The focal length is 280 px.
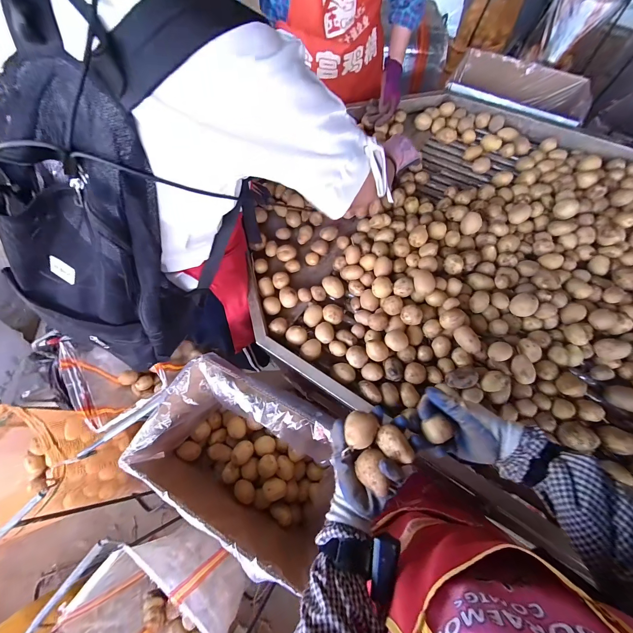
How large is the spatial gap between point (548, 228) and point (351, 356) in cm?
50.9

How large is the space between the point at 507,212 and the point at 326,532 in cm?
73.2

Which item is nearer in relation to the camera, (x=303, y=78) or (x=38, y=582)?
(x=303, y=78)

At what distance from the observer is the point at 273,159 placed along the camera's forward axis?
39.9 centimetres

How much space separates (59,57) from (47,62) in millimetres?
14

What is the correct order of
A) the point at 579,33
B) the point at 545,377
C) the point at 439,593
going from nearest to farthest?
1. the point at 439,593
2. the point at 545,377
3. the point at 579,33

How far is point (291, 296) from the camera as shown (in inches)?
25.98

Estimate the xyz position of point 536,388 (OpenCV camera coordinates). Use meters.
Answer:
(0.421, 0.138, 0.542)

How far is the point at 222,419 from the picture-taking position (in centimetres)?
74.6

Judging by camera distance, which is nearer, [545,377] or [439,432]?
[439,432]

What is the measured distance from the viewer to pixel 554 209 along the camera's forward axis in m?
0.620

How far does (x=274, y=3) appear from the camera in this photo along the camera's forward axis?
691mm

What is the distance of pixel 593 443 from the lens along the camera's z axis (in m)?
0.479

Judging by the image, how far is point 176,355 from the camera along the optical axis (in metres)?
1.036

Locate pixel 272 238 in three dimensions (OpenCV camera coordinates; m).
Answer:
(-0.116, -0.206, 0.744)

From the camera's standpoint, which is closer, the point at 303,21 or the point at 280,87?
the point at 280,87

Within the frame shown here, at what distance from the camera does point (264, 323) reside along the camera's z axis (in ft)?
2.074

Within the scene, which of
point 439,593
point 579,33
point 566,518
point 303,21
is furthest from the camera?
point 579,33

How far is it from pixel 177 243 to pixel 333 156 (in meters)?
0.266

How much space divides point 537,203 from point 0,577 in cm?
207.3

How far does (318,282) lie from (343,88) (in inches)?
23.11

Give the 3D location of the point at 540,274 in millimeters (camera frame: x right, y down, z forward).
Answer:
(452, -85, 572)

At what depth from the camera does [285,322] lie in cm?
64.2
